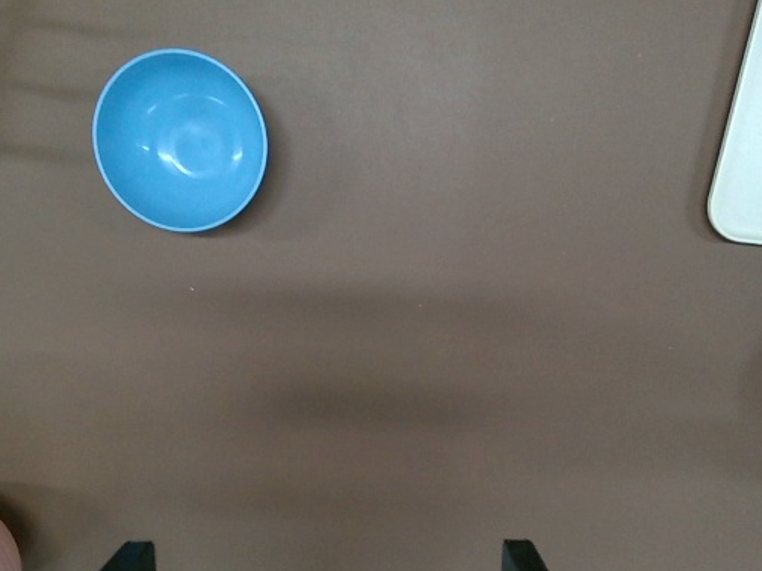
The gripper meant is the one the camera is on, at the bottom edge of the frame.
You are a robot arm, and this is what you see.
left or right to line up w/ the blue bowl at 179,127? From what I can see, left.
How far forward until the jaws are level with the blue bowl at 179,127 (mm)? Estimated 331 millimeters.
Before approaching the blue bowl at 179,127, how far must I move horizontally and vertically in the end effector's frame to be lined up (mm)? Move the gripper 144 millimeters left and 201 millimeters up.
